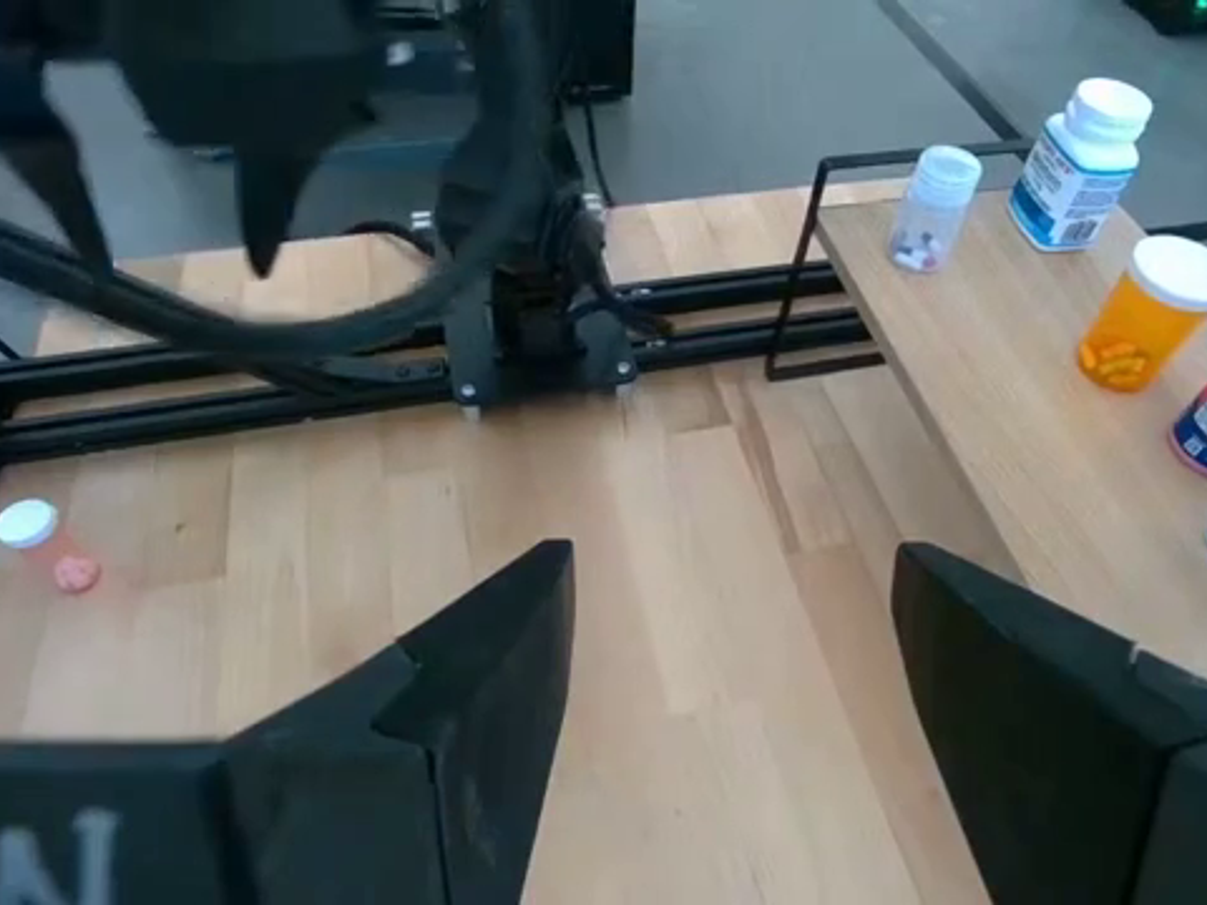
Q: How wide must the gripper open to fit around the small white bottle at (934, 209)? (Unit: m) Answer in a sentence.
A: The estimated width of the small white bottle at (934, 209) is 0.035 m.
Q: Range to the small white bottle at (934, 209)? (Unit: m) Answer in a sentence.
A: From where the picture was taken, the small white bottle at (934, 209) is about 0.430 m away.
